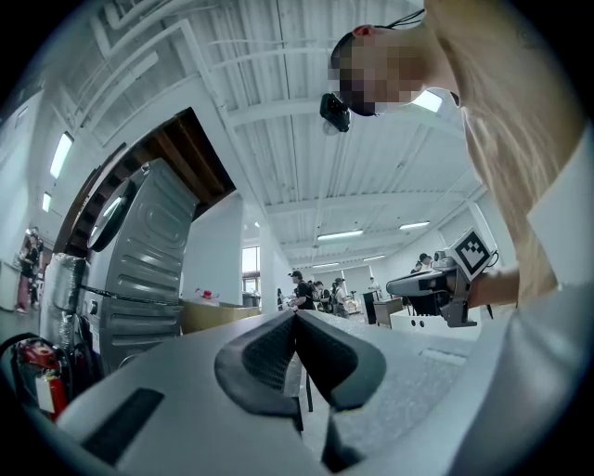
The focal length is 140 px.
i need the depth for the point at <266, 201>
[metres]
2.57 metres
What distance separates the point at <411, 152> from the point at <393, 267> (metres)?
4.32 metres
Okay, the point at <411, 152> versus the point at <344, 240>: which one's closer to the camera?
the point at <411, 152>
